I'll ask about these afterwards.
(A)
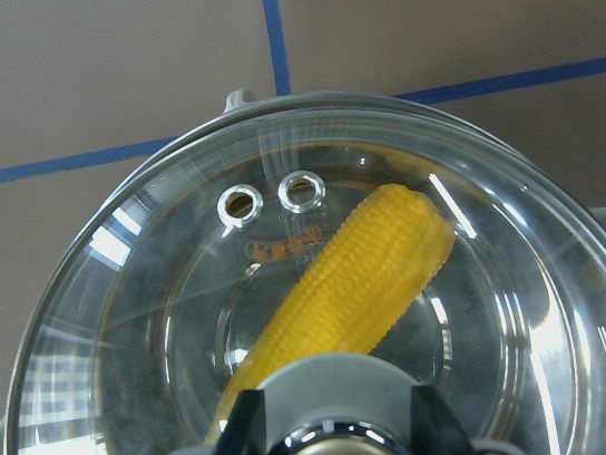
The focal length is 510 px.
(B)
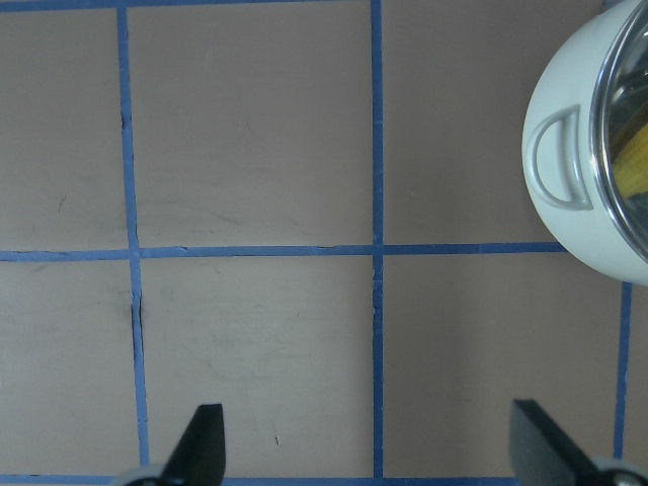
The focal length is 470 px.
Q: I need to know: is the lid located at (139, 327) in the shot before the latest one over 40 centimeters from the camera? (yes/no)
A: No.
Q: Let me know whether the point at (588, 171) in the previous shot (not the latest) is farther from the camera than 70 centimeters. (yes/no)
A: No.
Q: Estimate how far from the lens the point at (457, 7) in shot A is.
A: Close to 33.2 centimeters.
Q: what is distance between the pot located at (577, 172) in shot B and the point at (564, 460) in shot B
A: About 25.7 centimeters apart.
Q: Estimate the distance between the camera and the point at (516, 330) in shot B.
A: Somewhere near 45.1 centimeters.
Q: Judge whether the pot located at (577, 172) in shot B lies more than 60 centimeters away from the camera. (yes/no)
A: No.
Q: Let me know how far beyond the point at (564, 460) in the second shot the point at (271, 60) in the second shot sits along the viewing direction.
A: 32.4 centimeters more distance.
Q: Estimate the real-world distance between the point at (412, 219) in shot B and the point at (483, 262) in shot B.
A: Best guess: 7.9 centimeters.
